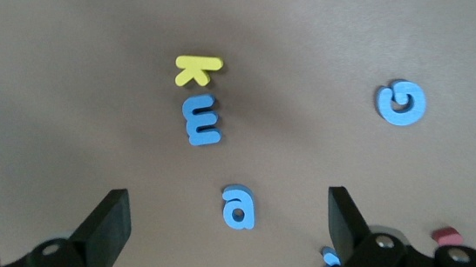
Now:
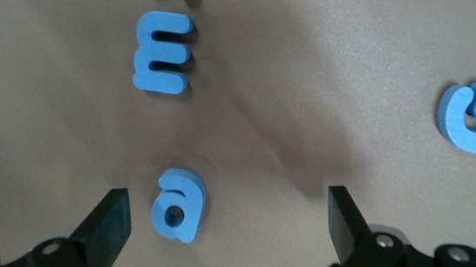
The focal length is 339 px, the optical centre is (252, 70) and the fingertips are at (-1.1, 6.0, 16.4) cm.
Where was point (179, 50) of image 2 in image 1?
[211, 115]
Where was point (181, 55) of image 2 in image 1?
[213, 118]
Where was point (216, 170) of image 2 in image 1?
[255, 179]
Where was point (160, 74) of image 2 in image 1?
[204, 133]
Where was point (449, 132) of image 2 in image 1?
[385, 117]
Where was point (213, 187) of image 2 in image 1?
[257, 190]
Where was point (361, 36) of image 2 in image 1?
[317, 72]
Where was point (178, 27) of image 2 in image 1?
[206, 103]
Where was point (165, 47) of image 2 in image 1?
[202, 117]
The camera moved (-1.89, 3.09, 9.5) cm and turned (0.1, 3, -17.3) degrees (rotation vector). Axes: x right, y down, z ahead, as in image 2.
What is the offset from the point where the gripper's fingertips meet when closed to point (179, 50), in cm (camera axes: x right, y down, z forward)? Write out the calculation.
In image 1: (211, 115)
Lens distortion: small
Without the rotation = (211, 115) rotated by (-0.1, -3, 17.3) degrees = (181, 99)
Parallax in y = 99 - 50 = 49 px
Pixels from centre = 99 - 70 = 29 px
Depth = (focal length × move down - pixels from centre × move ahead) / parallax = (339 × 3.09 - 29 × 9.5) / 49 = (1047.51 - 275.5) / 49 = 772.01 / 49 = 15.8 cm
Right of the camera = (x - centre x) × depth / focal length = (179 - 252) × 15.8 / 339 = -3.4 cm
Down from the camera = (y - centre y) × depth / focal length = (50 - 70) × 15.8 / 339 = -0.9 cm
From the fingertips = (right, down, depth) - fingertips = (-3.4, -0.9, 15.8) - (-1.1, 6.0, 16.4) = (-2.3, -6.9, -0.6) cm
If I closed now, would that point be between the fingertips? no
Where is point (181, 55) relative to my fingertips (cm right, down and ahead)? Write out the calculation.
In image 1: (213, 118)
Lens distortion: small
Without the rotation = (213, 118) rotated by (-0.1, -3, 17.3) degrees = (182, 102)
Parallax in y = 102 - 55 = 47 px
Pixels from centre = 102 - 70 = 32 px
Depth = (focal length × move down - pixels from centre × move ahead) / parallax = (339 × 3.09 - 32 × 9.5) / 47 = (1047.51 - 304) / 47 = 743.51 / 47 = 15.8 cm
Right of the camera = (x - centre x) × depth / focal length = (181 - 252) × 15.8 / 339 = -3.3 cm
Down from the camera = (y - centre y) × depth / focal length = (55 - 70) × 15.8 / 339 = -0.7 cm
From the fingertips = (right, down, depth) - fingertips = (-3.3, -0.7, 15.8) - (-1.1, 6.0, 16.4) = (-2.2, -6.7, -0.6) cm
If I closed now, would that point be between the fingertips? no
